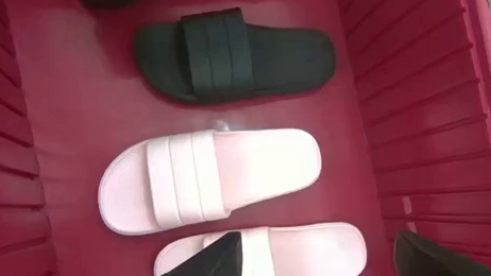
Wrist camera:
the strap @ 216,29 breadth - 6.8 centimeters
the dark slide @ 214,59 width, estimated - 10.0 centimeters
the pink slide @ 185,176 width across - 9.4 centimeters
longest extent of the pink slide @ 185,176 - 25.0 centimeters
